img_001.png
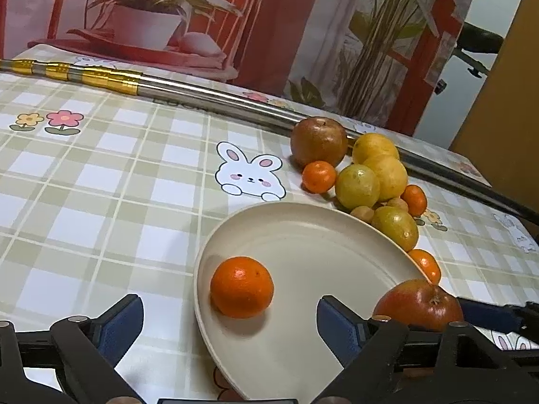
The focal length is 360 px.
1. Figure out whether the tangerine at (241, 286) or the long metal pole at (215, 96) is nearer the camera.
The tangerine, it seems.
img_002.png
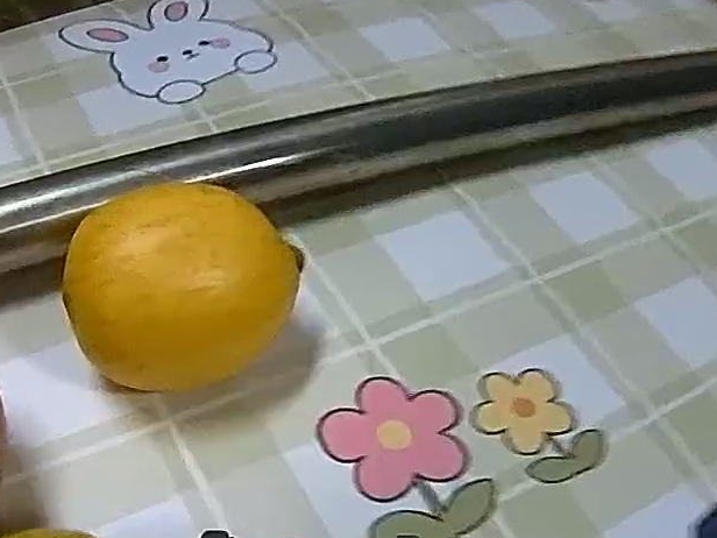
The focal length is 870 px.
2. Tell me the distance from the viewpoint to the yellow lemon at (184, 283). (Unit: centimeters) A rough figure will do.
It's roughly 21 centimetres from the lens.
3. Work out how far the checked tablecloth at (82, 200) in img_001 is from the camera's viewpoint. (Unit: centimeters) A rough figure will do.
Maybe 27 centimetres.
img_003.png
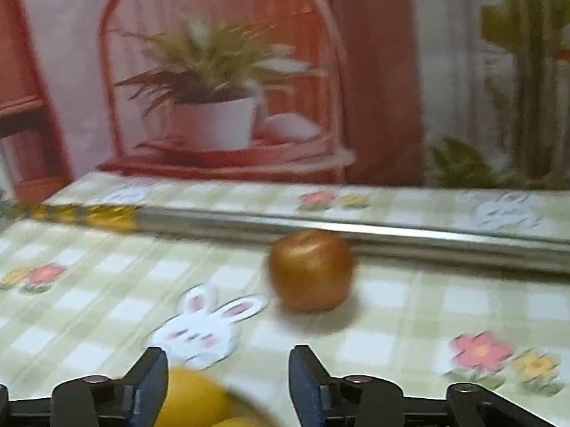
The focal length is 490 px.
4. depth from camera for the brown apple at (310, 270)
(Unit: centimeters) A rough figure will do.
It's 33 centimetres away.
